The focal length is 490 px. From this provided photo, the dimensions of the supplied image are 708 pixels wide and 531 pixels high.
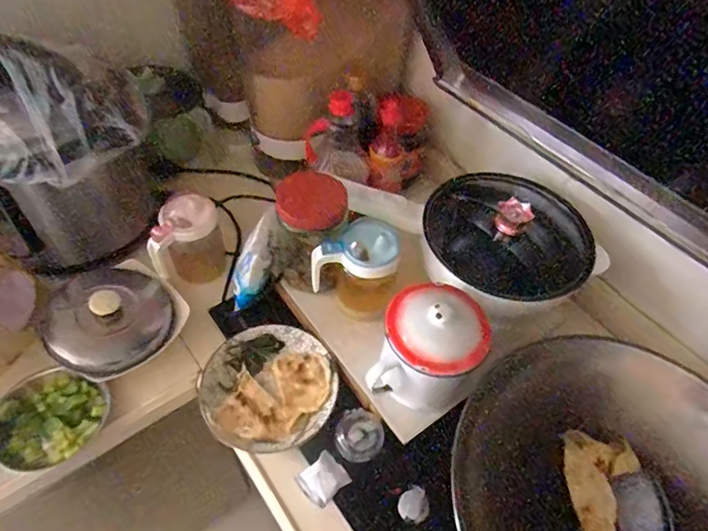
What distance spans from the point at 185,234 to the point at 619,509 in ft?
2.089

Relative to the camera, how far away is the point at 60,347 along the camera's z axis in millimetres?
654

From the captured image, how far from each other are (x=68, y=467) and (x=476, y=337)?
0.533 metres

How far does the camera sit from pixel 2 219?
0.635m

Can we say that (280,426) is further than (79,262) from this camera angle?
No

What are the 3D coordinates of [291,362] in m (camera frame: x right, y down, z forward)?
(-0.089, 0.137, 0.697)

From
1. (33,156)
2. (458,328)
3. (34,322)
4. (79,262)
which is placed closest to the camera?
(458,328)

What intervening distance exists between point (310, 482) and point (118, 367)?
29.6cm

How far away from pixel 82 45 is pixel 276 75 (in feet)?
0.911

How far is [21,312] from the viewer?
66.8 centimetres

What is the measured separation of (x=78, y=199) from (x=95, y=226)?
6.3 centimetres

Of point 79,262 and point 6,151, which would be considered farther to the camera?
point 79,262

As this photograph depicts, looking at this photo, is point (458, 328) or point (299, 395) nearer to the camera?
point (458, 328)

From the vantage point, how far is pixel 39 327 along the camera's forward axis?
0.670m

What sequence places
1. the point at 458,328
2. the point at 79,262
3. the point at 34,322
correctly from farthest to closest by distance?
the point at 79,262, the point at 34,322, the point at 458,328

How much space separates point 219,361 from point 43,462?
0.766 feet

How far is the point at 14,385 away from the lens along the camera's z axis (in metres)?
0.640

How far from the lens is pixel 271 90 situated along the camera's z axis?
2.727ft

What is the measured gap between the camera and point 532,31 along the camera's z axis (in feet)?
2.316

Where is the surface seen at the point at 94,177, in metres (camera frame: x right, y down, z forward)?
(-0.351, -0.119, 0.662)

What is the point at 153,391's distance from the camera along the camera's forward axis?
67.6 centimetres

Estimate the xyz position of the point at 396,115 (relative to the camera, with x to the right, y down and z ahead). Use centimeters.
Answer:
(7.0, -24.5, 80.1)

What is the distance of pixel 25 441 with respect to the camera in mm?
611
